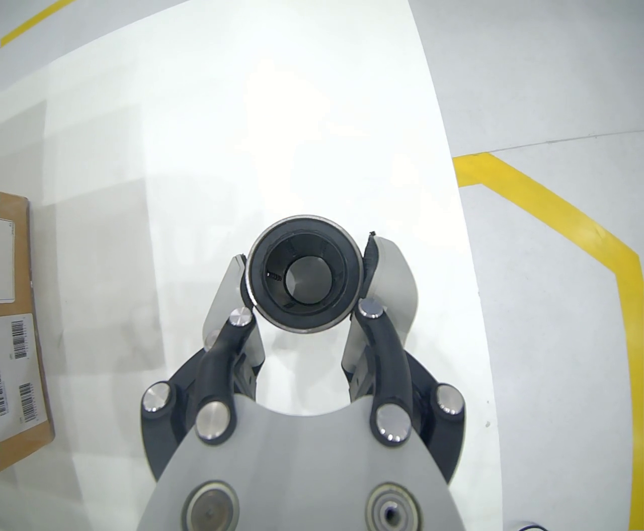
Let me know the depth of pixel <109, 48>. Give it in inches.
About 8.2 in.
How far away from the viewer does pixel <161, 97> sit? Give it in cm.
Around 19.7 cm.
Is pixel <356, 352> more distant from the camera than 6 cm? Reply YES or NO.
YES
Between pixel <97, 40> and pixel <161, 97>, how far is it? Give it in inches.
Close to 4.6 in.
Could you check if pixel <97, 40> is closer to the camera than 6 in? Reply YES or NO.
NO
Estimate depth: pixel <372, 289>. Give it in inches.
Estimated at 3.6 in.
